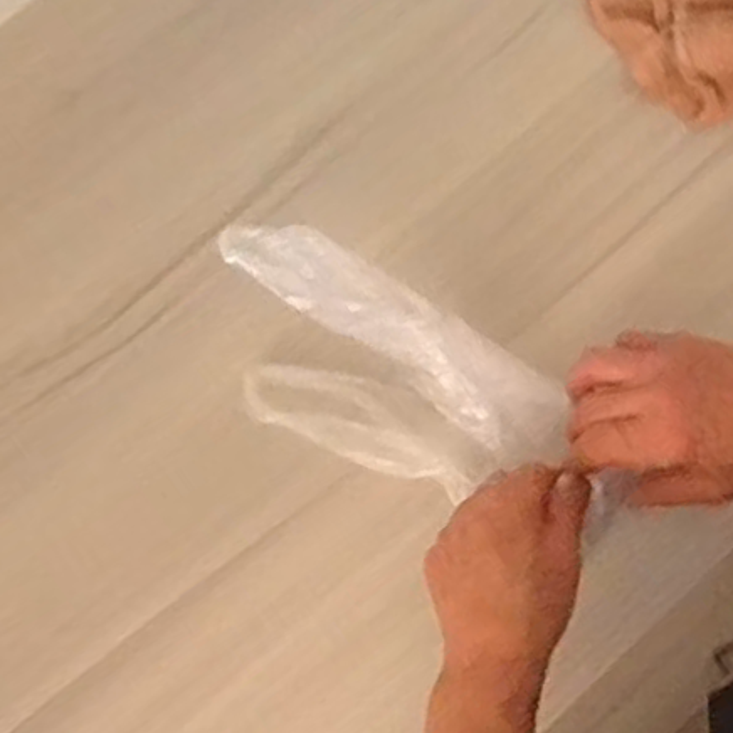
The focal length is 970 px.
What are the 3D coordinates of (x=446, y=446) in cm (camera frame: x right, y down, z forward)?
(4.5, 4.4, 53.3)

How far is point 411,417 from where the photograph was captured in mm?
545

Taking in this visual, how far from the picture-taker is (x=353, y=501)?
532 mm

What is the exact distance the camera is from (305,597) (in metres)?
0.53

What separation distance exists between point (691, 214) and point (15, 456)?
40.7cm

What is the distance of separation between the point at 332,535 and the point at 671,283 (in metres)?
0.23

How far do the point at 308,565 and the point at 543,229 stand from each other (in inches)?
9.21

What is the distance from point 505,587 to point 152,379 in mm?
252

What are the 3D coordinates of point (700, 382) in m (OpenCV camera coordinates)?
(0.157, 0.007, 0.437)

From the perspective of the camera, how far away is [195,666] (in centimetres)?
54.0

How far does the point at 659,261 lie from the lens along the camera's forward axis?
0.54 metres

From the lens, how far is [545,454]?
1.659ft

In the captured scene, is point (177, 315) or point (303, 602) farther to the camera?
point (177, 315)

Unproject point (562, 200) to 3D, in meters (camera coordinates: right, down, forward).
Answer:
(0.117, -0.098, 0.570)

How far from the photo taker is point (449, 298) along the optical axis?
1.865 feet

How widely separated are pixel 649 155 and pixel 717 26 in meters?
0.09

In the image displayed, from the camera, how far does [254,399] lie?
55.2 centimetres

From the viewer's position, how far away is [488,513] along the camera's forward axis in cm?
45.0

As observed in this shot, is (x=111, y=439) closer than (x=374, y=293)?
No

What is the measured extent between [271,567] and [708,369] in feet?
0.84
